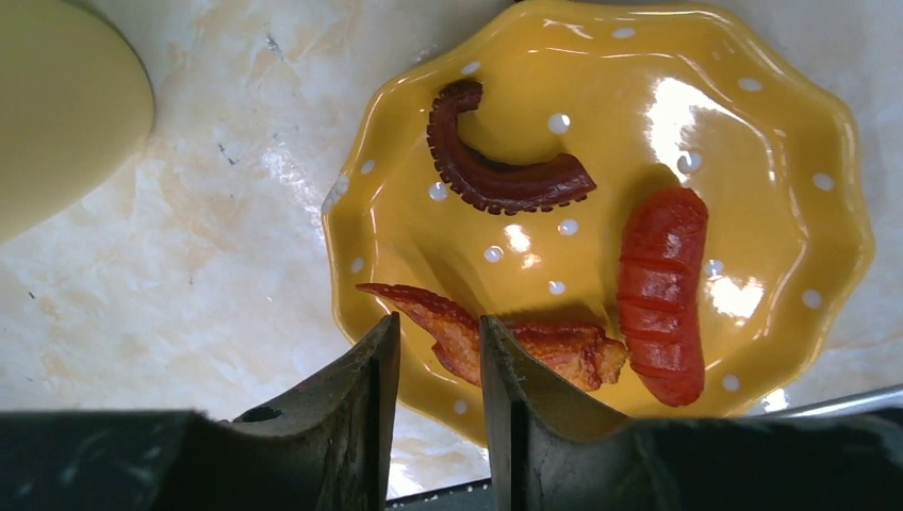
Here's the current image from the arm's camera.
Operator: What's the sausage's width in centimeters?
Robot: 2.7
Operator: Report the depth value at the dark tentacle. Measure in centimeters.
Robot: 15.9
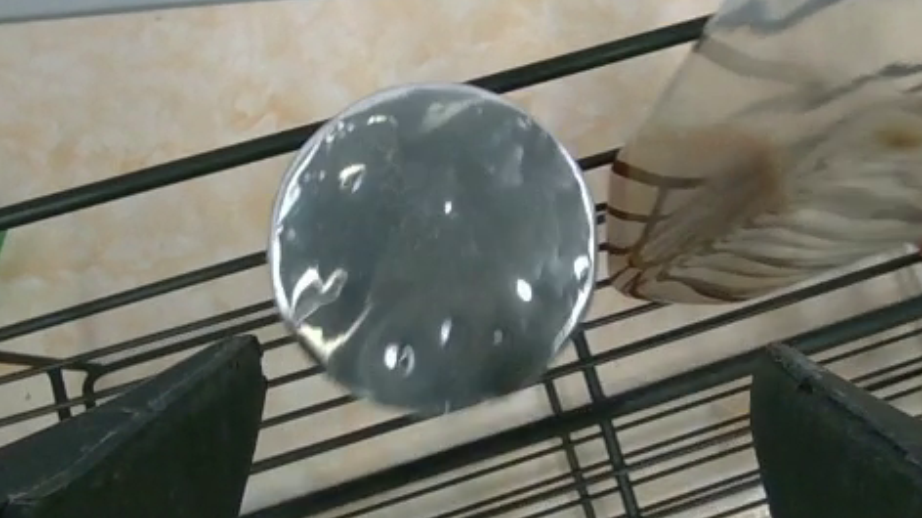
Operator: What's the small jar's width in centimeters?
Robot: 5.5
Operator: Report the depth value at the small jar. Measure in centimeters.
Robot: 14.3
